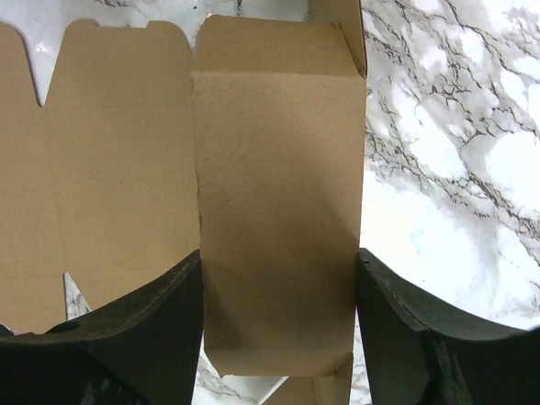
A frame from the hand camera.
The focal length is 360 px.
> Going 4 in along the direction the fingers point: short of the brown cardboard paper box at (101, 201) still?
no
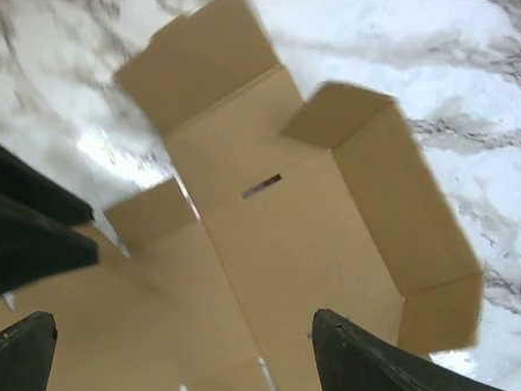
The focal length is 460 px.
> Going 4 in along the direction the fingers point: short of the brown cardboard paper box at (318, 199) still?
yes
